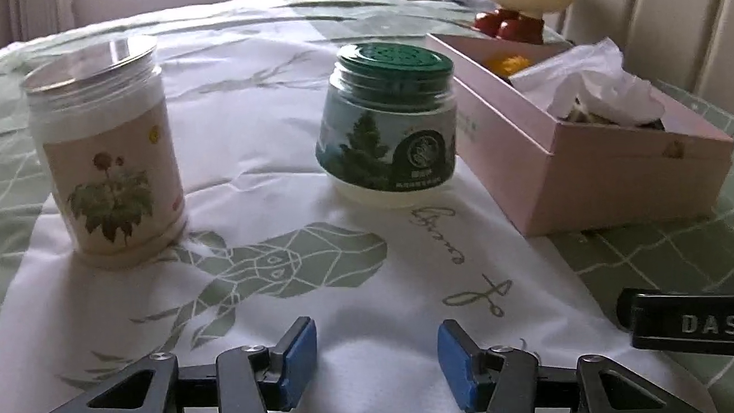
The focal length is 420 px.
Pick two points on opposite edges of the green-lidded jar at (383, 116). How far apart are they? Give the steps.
Actual size ≈ 7.4 cm
Edges: (322, 113), (456, 121)
Size in the image = √((456 − 322)² + (121 − 113)²) = 134 px
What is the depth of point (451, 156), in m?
0.234
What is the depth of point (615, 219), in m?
0.236
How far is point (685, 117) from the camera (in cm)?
27.0
